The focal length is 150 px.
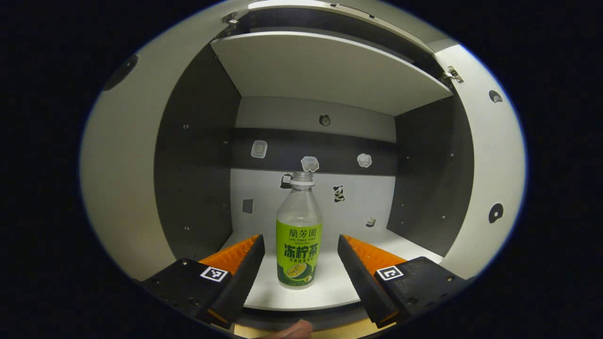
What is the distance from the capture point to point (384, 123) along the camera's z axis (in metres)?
0.403

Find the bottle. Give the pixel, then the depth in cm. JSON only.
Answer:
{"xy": [299, 235], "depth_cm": 16.5}

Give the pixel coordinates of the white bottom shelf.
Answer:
(330, 287)

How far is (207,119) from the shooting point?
0.206 m

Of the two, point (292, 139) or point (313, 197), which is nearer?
point (313, 197)

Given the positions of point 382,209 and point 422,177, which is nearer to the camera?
point 422,177

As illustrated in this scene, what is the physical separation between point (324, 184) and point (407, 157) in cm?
27.0

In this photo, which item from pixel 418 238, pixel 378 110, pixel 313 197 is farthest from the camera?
pixel 378 110

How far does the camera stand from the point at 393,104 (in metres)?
0.328

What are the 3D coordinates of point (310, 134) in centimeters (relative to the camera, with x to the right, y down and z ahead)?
(2.5, -10.8, 37.2)

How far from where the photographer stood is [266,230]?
36.6 centimetres

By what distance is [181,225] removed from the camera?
5.68 inches

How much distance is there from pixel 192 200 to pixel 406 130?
554 millimetres

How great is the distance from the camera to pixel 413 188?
33.2 centimetres

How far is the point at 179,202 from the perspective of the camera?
0.148m

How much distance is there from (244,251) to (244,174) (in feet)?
0.889

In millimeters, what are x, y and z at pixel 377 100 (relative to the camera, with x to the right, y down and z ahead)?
(209, -222, 328)

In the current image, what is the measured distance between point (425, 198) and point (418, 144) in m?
0.166

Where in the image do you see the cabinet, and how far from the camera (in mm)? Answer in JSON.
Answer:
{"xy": [198, 155], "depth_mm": 198}

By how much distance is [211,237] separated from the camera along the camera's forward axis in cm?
23.2
